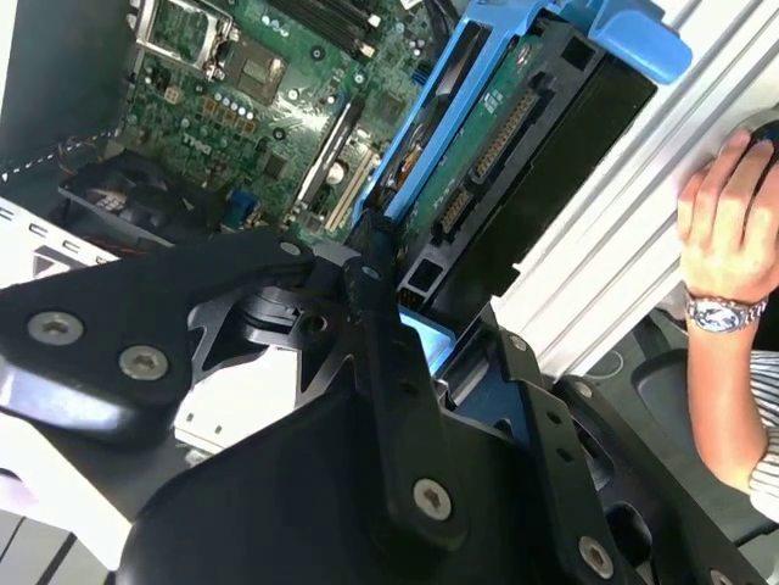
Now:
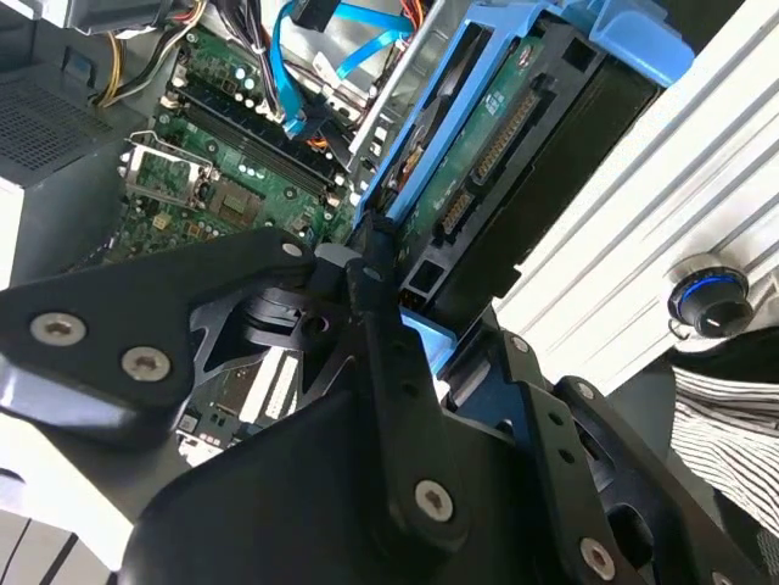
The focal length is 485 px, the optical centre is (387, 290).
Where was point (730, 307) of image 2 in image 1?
out of view
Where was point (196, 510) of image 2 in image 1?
on the gripper
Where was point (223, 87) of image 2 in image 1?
out of view
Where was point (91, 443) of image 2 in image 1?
on the gripper
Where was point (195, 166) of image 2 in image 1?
[213, 20]
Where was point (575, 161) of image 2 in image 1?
on the gripper
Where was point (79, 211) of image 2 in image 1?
[84, 53]
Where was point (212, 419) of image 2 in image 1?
hidden
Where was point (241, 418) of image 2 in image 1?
hidden
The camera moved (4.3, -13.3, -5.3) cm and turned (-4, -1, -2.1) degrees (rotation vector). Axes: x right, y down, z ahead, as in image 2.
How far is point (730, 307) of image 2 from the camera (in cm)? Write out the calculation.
Same point in image 1: out of view, so can't triangulate
Estimated depth ≈ 40.8 cm
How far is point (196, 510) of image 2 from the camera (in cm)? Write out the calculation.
Same point in image 1: it moves with the camera, so can't triangulate
Estimated depth ≈ 5.6 cm
